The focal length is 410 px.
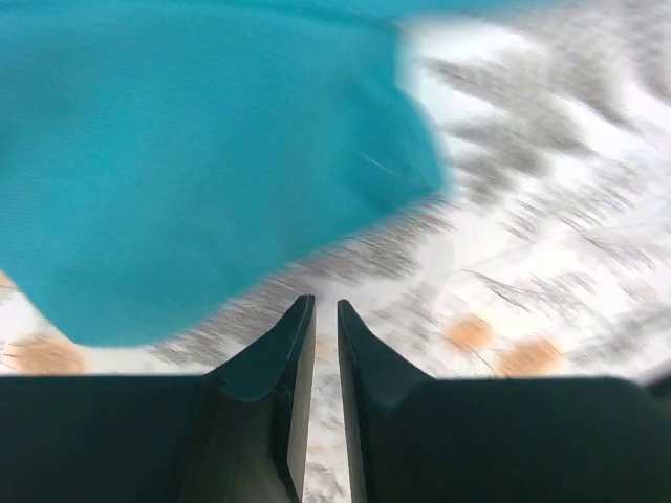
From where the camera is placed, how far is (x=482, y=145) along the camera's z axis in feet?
0.42

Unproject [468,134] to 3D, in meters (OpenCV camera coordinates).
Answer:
(0.044, -0.037, 0.127)

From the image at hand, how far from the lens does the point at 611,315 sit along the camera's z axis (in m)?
0.18

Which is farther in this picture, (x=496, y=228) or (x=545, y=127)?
(x=496, y=228)

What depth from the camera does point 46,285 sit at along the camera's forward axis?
15.5cm

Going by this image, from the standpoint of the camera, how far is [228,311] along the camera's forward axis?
0.552 ft

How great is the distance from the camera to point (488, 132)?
127 mm

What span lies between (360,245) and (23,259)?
122mm

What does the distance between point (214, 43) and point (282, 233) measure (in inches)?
2.48

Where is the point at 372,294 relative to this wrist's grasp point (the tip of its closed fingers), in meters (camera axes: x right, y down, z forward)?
(0.020, -0.002, 0.016)

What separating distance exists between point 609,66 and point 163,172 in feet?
0.45

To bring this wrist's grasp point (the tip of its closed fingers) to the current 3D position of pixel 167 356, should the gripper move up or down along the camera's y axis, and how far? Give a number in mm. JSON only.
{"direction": "down", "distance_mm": 28}

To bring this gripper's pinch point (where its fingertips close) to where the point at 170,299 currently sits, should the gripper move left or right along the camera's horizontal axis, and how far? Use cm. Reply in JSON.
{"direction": "left", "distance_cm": 6.0}

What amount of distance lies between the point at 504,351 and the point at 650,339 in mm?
68

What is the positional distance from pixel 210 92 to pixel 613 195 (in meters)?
0.14

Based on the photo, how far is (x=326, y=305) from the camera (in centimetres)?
16.8

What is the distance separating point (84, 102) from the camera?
11.7 centimetres

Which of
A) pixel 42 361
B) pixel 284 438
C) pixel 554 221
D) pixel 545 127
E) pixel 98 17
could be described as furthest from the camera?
pixel 42 361

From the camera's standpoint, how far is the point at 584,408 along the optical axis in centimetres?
3.1

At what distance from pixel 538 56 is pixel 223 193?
102mm

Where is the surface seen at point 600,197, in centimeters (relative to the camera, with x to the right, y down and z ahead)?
(9.5, -2.0, 14.2)

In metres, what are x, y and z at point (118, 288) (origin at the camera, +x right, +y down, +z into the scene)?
(-0.080, 0.013, 0.158)

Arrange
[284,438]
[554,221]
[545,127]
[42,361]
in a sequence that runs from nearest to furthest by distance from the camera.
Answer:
[284,438], [545,127], [554,221], [42,361]

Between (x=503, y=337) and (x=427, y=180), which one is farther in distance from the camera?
(x=503, y=337)

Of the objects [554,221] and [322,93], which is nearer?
[322,93]

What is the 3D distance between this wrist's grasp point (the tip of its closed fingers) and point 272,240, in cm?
3.0

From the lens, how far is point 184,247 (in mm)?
148
